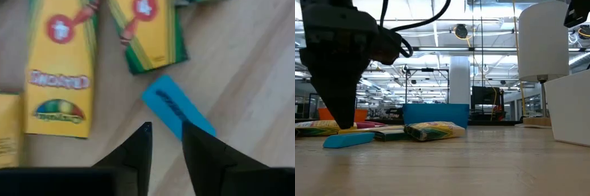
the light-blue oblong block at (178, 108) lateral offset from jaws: right 0.4in
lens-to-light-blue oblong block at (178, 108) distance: 4.8in
